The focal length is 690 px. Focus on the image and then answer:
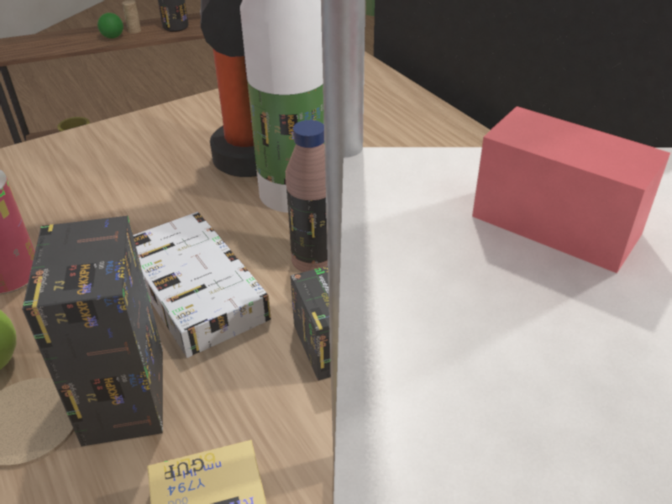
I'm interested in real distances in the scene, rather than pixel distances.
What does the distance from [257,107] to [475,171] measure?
0.445 metres

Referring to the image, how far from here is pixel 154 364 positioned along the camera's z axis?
58.6cm

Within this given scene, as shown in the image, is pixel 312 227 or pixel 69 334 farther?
pixel 312 227

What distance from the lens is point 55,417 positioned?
0.594 meters

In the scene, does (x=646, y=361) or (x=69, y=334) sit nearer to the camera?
(x=646, y=361)

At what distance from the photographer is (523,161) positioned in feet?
0.941

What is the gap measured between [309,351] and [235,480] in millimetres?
147

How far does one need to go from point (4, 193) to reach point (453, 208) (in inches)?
20.11

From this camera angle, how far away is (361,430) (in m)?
0.230

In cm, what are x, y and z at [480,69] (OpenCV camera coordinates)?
(20.8, -26.3, 98.8)

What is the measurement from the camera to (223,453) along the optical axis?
21.15 inches

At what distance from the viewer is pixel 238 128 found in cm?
85.6

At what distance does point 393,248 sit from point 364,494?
120mm

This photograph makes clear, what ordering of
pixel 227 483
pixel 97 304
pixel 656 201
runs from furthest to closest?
pixel 227 483
pixel 97 304
pixel 656 201

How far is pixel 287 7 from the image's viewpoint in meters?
0.671

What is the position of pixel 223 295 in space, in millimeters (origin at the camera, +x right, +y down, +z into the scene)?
(-108, 42, 663)

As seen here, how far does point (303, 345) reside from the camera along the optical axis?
0.653 meters

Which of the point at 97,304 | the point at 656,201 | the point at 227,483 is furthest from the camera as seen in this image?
the point at 227,483

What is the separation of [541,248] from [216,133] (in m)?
0.663

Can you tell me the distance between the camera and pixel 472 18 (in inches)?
38.06

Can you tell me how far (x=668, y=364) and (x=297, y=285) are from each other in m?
0.406

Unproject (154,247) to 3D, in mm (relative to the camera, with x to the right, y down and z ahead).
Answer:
(-191, -5, 721)
